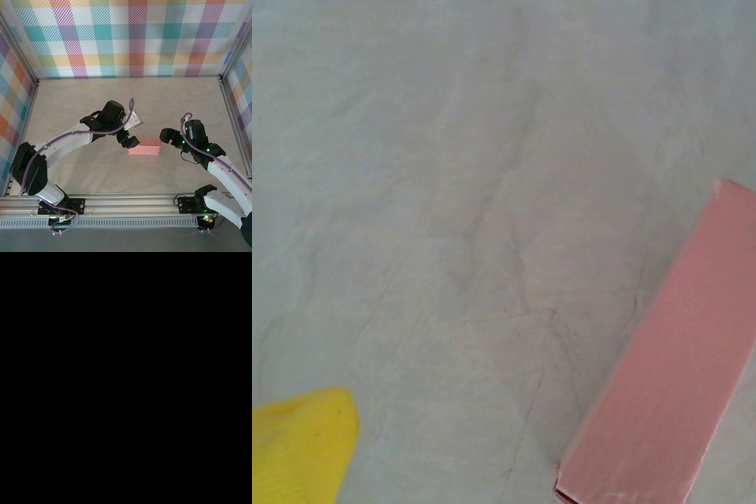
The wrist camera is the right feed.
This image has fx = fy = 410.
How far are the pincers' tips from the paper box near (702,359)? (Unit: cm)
8.6 centimeters in a straight line.
